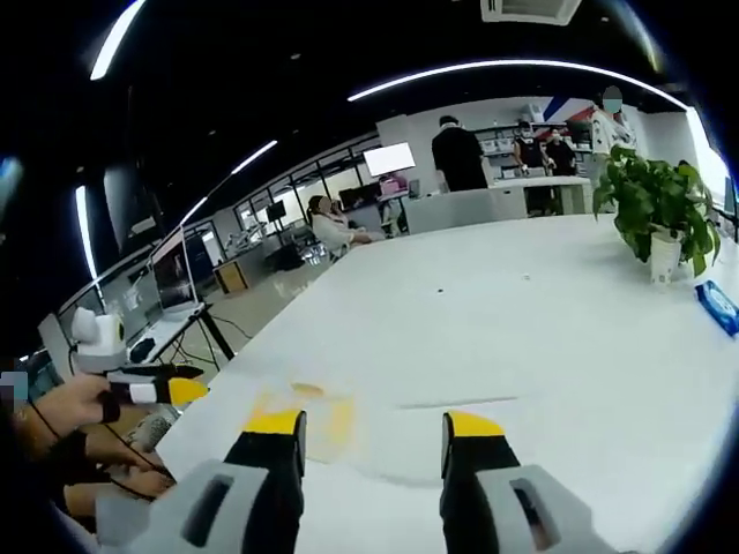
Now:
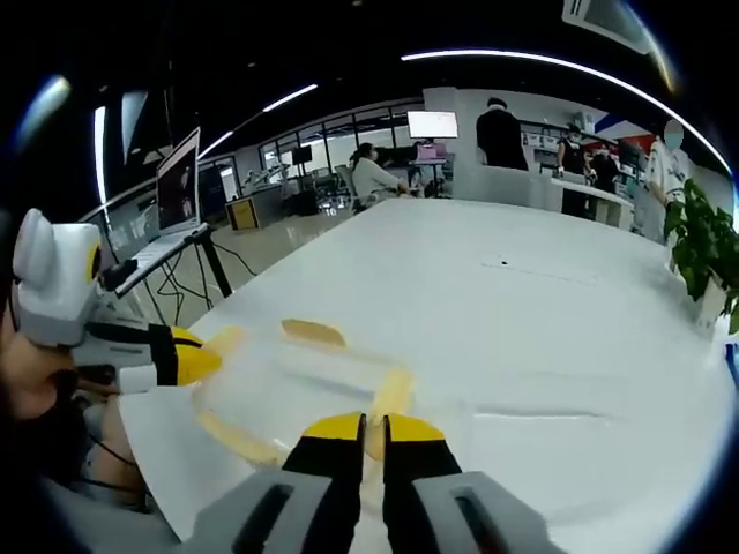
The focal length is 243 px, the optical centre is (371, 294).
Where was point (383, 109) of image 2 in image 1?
[344, 150]
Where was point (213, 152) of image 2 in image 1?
[191, 219]
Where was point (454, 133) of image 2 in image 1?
[411, 162]
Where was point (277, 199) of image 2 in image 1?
[261, 257]
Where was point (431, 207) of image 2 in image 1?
[391, 248]
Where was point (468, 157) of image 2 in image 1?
[429, 182]
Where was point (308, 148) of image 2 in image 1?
[281, 202]
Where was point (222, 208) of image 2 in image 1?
[210, 273]
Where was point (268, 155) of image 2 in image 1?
[244, 214]
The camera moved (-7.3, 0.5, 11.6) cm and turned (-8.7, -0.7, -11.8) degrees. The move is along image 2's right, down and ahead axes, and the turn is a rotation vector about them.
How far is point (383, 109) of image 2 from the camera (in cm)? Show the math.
Same point in image 1: (344, 150)
Lens distortion: too large to triangulate
Estimated depth ≈ 349.4 cm
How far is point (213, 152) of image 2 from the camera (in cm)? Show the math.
Same point in image 1: (191, 219)
Lens distortion: too large to triangulate
Estimated depth ≈ 401.0 cm
